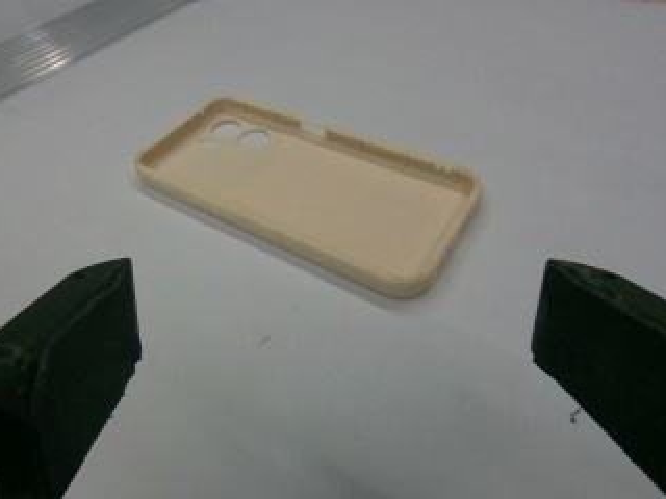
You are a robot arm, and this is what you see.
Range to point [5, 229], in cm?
approximately 21.6 centimeters
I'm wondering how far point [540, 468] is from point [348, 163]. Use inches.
approximately 6.3 inches
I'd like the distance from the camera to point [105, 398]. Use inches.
approximately 2.8 inches
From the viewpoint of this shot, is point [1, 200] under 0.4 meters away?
yes
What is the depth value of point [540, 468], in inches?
approximately 5.6 inches
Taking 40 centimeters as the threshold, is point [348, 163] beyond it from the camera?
no
